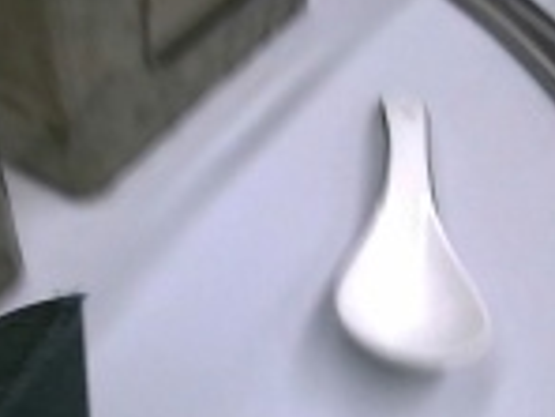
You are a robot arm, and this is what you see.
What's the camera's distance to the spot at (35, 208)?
26.5 centimeters
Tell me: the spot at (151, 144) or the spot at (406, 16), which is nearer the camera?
The spot at (151, 144)
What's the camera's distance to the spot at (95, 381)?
22.0 centimeters
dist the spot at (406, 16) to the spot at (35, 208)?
18.1 centimeters
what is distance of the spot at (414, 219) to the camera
26.2 centimeters
